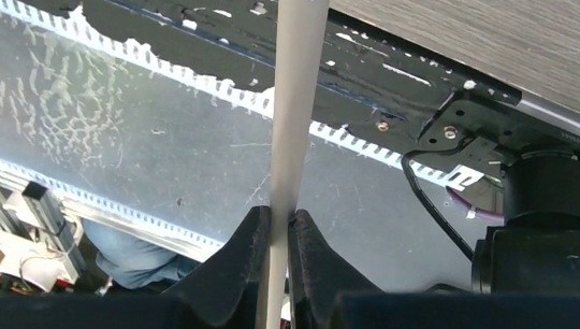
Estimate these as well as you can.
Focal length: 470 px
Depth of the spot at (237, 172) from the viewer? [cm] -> 52.2 centimetres.
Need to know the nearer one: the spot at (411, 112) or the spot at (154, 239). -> The spot at (411, 112).
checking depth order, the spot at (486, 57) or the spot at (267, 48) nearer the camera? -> The spot at (486, 57).
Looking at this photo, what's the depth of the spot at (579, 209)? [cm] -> 31.9 centimetres.
